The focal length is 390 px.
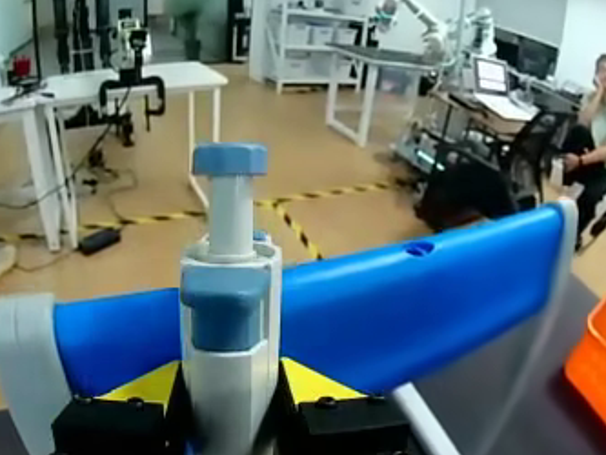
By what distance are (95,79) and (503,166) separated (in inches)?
70.08

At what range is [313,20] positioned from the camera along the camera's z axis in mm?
4133

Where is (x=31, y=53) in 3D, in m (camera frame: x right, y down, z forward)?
(-3.597, -2.430, 3.925)

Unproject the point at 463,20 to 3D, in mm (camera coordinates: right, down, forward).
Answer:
(1304, -1535, 2485)

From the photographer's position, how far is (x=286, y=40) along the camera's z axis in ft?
13.170

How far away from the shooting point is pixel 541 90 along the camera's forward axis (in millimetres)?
4156

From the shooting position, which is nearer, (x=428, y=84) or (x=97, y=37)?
(x=97, y=37)

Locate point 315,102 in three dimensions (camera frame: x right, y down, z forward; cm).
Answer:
(16.8, -133.4, 402.4)

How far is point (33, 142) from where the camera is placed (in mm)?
1239

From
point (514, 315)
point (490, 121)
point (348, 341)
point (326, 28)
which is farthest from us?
point (326, 28)

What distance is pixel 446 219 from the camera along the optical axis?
2.107m

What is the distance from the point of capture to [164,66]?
1.692 meters

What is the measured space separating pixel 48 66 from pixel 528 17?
22.749 feet

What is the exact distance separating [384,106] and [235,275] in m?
4.560

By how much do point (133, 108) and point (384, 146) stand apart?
2.333 meters

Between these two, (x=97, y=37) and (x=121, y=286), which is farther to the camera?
(x=97, y=37)

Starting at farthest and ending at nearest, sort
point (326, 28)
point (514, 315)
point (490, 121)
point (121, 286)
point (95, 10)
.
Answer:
point (326, 28)
point (95, 10)
point (490, 121)
point (121, 286)
point (514, 315)

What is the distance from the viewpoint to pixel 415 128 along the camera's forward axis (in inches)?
121.93

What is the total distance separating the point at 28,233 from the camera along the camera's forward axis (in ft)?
5.278

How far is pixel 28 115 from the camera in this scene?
115.3cm

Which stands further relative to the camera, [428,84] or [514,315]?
[428,84]

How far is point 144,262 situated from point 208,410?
1.675 m

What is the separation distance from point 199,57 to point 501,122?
15.403 feet
